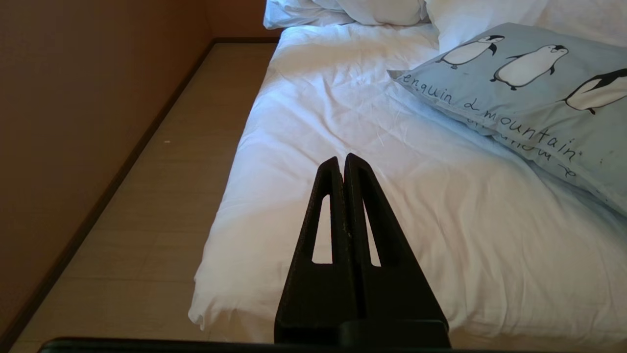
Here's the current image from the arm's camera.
Measure how far the pillow located at (529, 98) and pixel (239, 281) are from each other. -> It's about 54.8 cm.
depth check: the pillow located at (529, 98) vs pixel (389, 20), which is farther -> Pixel (389, 20) is further away.
Okay, pixel (64, 92) versus pixel (229, 114): which one's closer to the camera? -> Pixel (64, 92).
Depth reading at pixel (239, 281)? -> Depth: 44.9 cm.
For this photo, is pixel (477, 123) or pixel (261, 256) closer to the camera? -> Pixel (261, 256), it seems.
